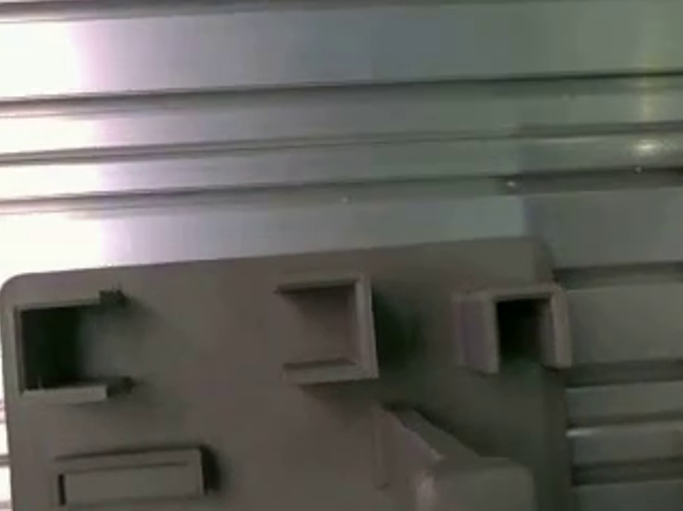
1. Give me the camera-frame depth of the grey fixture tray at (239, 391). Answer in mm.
326 millimetres.
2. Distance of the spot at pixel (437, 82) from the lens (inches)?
14 inches.
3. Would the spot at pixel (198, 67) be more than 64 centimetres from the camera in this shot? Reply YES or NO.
NO.
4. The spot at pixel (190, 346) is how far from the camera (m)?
0.33 metres.
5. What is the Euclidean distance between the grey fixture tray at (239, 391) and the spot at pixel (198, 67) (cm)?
13 centimetres.
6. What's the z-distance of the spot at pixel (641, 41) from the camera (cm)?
35 centimetres.
